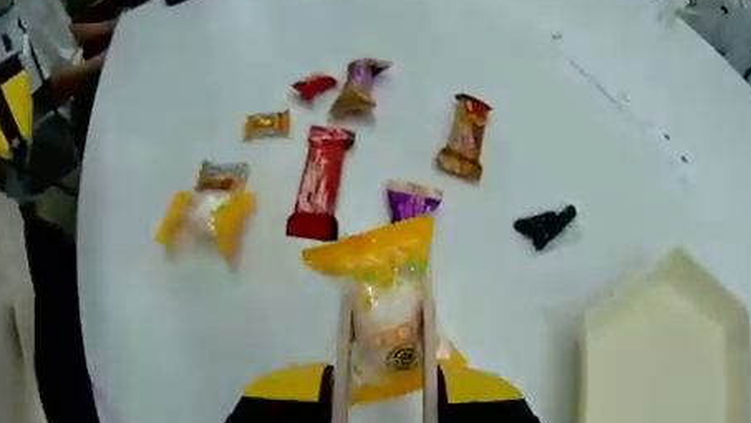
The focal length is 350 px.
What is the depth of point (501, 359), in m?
0.196
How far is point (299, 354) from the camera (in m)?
0.197
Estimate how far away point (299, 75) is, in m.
0.332
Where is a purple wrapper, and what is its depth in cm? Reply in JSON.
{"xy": [413, 199], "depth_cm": 23.9}
